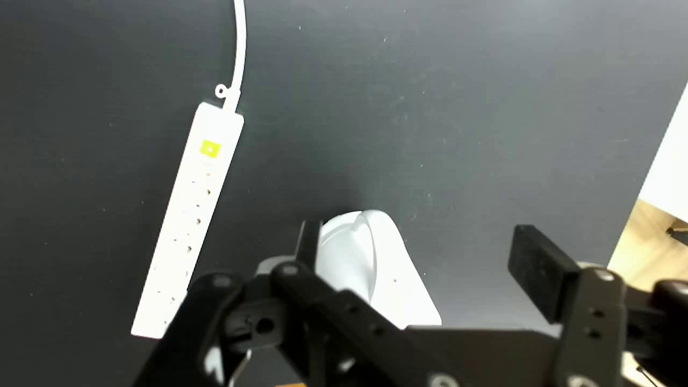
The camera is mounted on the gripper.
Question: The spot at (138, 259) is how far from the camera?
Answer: 513 millimetres

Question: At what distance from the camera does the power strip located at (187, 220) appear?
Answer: 480 millimetres

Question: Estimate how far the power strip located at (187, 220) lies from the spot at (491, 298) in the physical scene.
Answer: 504 millimetres

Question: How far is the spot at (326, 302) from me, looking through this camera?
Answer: 96 millimetres

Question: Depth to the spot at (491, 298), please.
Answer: 675 millimetres

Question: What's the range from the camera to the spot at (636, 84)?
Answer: 549 millimetres

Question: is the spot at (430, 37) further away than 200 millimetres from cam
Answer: yes

